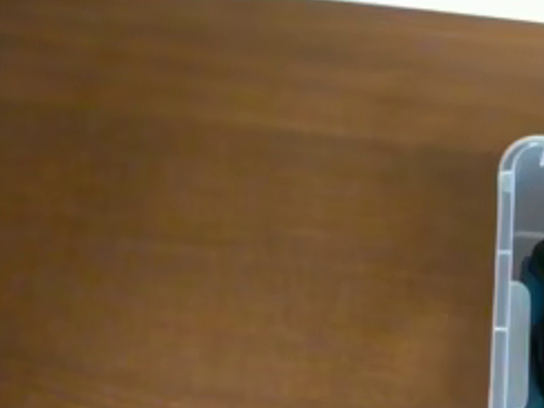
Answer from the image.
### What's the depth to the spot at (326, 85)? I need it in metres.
0.675 m

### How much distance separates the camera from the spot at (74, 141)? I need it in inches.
27.2 in

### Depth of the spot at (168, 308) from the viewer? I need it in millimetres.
608 mm

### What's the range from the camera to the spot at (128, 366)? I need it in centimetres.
59.2 cm

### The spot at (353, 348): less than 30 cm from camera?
no

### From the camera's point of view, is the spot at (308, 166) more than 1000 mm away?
no

